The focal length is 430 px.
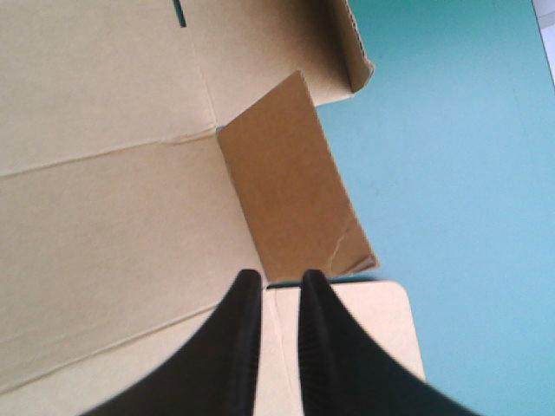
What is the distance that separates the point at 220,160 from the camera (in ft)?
0.813

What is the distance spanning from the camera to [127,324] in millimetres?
224

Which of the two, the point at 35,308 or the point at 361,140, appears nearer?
the point at 35,308

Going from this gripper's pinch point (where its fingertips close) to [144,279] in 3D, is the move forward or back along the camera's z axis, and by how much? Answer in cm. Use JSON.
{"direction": "forward", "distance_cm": 10.5}

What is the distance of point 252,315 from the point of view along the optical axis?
0.093m

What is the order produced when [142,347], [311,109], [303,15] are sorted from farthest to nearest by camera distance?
1. [303,15]
2. [142,347]
3. [311,109]

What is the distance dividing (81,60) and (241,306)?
17.8cm

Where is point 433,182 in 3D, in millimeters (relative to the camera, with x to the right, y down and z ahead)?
(115, -4, 316)

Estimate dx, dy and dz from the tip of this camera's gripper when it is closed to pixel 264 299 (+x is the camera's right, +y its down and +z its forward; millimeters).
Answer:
(-9, 35, 135)

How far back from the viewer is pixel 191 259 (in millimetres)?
238

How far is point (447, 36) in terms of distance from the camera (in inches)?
12.89

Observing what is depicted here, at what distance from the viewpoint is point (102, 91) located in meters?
0.222

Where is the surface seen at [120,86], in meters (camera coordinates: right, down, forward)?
(-0.082, -0.053, 0.226)

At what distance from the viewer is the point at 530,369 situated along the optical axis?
14.11 inches

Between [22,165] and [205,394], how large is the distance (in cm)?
18.5

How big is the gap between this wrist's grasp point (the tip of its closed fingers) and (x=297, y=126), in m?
0.097

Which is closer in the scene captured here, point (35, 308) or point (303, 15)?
point (35, 308)

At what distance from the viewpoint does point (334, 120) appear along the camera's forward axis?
28.1 cm

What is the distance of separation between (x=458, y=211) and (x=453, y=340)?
0.096 meters

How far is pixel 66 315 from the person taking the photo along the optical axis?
0.212 metres

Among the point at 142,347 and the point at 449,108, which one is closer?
the point at 142,347

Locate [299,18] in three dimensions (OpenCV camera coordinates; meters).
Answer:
(0.015, -0.108, 0.274)

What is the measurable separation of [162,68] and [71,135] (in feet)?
0.195

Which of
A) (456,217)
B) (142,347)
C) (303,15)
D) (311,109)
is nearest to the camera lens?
(311,109)

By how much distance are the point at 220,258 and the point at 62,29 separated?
5.67 inches

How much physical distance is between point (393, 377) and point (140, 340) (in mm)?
187

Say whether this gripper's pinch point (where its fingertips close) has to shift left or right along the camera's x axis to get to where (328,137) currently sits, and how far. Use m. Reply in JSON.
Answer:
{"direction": "right", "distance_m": 0.032}
